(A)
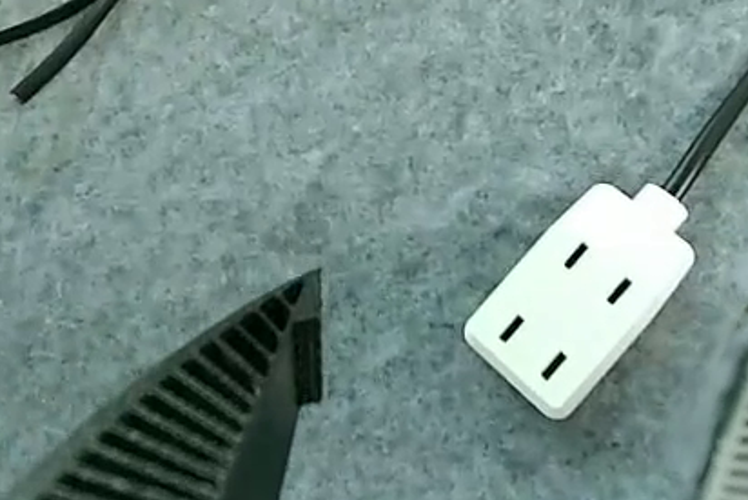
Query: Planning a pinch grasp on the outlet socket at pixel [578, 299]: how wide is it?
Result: 1.1 inches
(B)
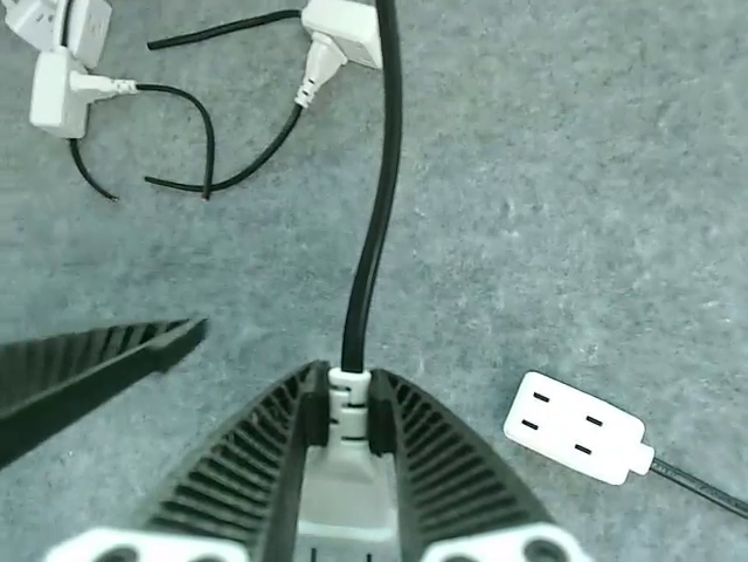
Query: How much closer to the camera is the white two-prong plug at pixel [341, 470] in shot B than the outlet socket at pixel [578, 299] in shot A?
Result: 2.2 inches
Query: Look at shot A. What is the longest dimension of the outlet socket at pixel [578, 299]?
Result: 2.2 inches
